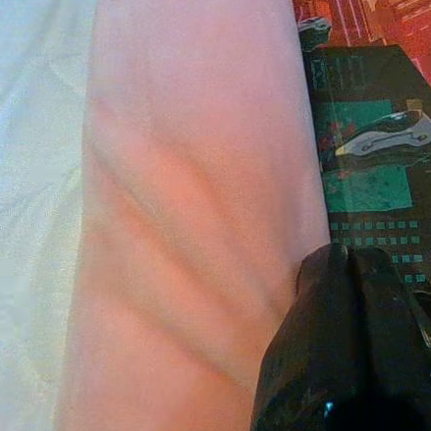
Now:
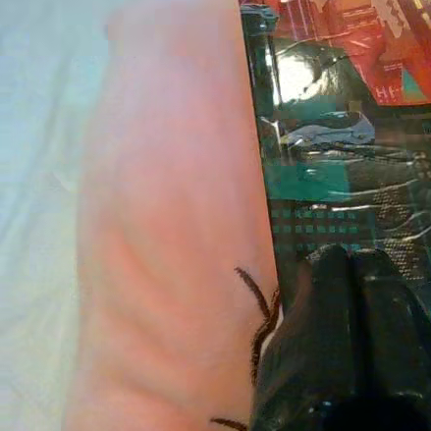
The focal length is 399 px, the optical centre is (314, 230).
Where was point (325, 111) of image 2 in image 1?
moved
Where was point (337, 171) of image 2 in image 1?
moved
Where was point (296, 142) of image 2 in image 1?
moved
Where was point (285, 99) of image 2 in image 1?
moved
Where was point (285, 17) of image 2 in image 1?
moved
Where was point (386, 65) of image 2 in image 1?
moved
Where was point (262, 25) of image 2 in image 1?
moved
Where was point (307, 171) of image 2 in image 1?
moved
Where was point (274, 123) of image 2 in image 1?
moved
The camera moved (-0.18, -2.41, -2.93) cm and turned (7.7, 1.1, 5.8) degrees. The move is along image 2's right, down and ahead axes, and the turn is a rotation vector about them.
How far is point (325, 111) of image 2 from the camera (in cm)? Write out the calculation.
In image 1: it moved, so can't triangulate
Depth by eye: about 12.1 cm
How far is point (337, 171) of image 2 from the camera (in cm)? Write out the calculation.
In image 1: it moved, so can't triangulate
Depth by eye: about 11.5 cm
